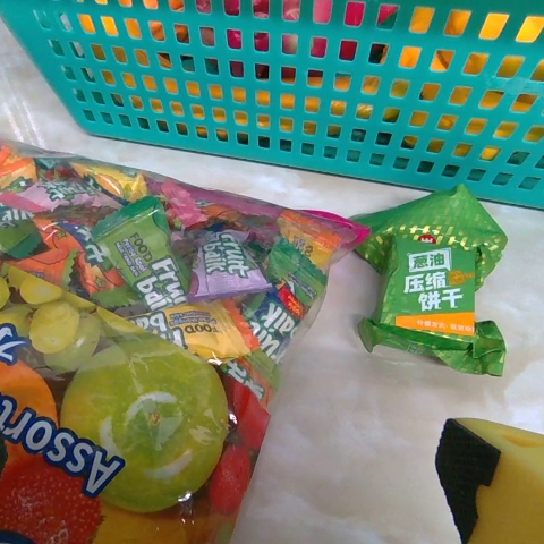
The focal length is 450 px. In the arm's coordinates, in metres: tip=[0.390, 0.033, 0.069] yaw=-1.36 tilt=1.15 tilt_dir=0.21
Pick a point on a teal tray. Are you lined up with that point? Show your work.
Teal tray: at (443, 95)
Going straight down, the gripper lands at: (220, 468)
Error right in the picture ~ 0.083 m
Error up in the picture ~ 0.122 m
Picture right, in the arm's axes = (cos(yaw), sin(yaw)) = (cos(-1.36), sin(-1.36)) = (0.209, -0.978)
Picture up, in the arm's axes = (-sin(yaw), cos(yaw)) = (0.978, 0.209)
Move = error right * picture right + error up * picture up = 0.083 * (0.209, -0.978) + 0.122 * (0.978, 0.209) = (0.137, -0.056) m
Goal = tip + move = (0.390, 0.033) + (0.137, -0.056) = (0.527, -0.023) m
Length of the move = sqrt(0.137**2 + (-0.056)**2) = 0.148 m
Lined up (within 0.02 m)? 0.148 >= 0.02, so no
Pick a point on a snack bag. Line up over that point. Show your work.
Snack bag: at (433, 246)
Going straight down, the gripper lands at: (220, 468)
Error right in the picture ~ 0.083 m
Error up in the picture ~ 0.085 m
Picture right, in the arm's axes = (cos(yaw), sin(yaw)) = (cos(-1.36), sin(-1.36)) = (0.209, -0.978)
Picture up, in the arm's axes = (-sin(yaw), cos(yaw)) = (0.978, 0.209)
Move = error right * picture right + error up * picture up = 0.083 * (0.209, -0.978) + 0.085 * (0.978, 0.209) = (0.100, -0.063) m
Goal = tip + move = (0.390, 0.033) + (0.100, -0.063) = (0.490, -0.030) m
Length of the move = sqrt(0.100**2 + (-0.063)**2) = 0.118 m
Lined up to begin with (within 0.02 m)? 0.118 >= 0.02, so no
